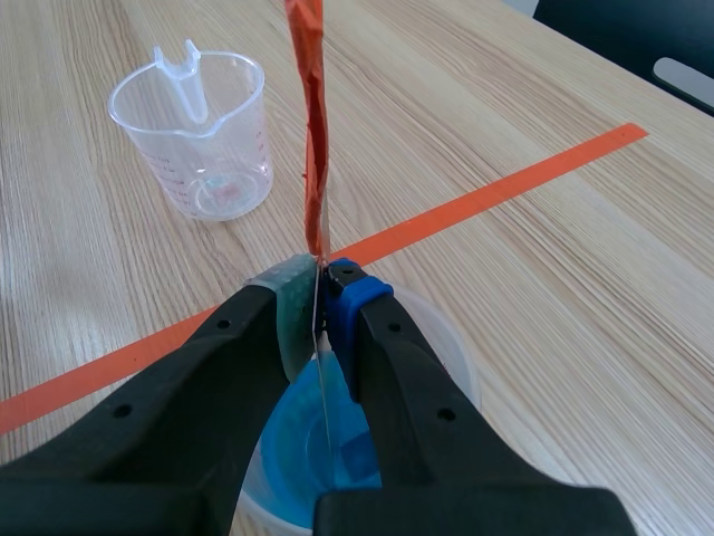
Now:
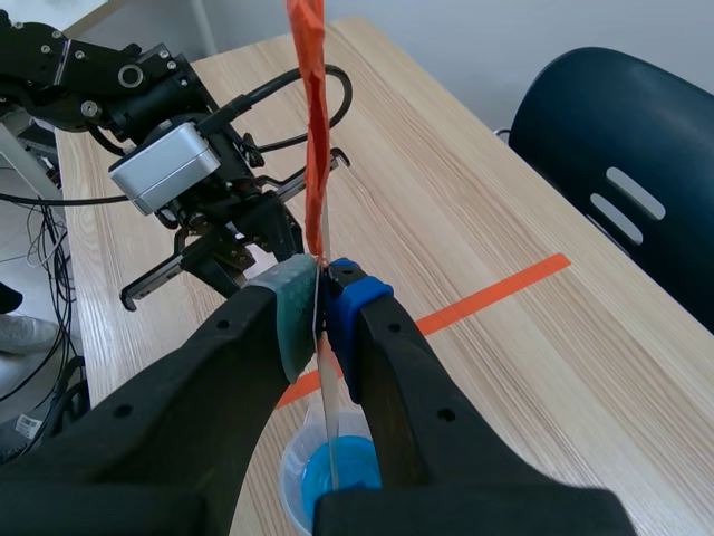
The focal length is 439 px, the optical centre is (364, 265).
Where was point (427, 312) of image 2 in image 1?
[455, 194]
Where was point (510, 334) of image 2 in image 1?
[581, 217]
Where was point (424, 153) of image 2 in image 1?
[430, 30]
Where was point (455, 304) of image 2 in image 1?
[494, 184]
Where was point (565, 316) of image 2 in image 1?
[656, 194]
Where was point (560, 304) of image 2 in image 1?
[646, 180]
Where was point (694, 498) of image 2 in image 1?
out of view
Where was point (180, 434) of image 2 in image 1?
on the gripper
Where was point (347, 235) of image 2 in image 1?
[332, 112]
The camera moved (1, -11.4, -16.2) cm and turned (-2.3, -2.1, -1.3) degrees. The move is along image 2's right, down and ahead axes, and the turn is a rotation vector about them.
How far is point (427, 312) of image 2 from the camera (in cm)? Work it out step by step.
Match in image 1: (455, 194)
Lens distortion: small
Corrected for the turn = (455, 194) rotated by (2.3, 2.1, 1.3) degrees = (474, 177)
Parallax in y = 177 − 312 = -135 px
Pixels from centre = 177 − 265 = -88 px
Depth = (focal length × move down − pixels from centre × move ahead) / parallax = (439 × (-11.4) − (-88) × (-16.2)) / (-135) = (-5004.6 − 1425.6) / (-135) = -6430.2 / (-135) = 47.6 cm
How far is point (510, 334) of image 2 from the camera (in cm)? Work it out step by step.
Match in image 1: (581, 217)
Lens distortion: small
Corrected for the turn = (581, 217) rotated by (2.3, 2.1, 1.3) degrees = (604, 203)
Parallax in y = 203 − 334 = -131 px
Pixels from centre = 203 − 265 = -62 px
Depth = (focal length × move down − pixels from centre × move ahead) / parallax = (439 × (-11.4) − (-62) × (-16.2)) / (-131) = (-5004.6 − 1004.4) / (-131) = -6009 / (-131) = 45.9 cm
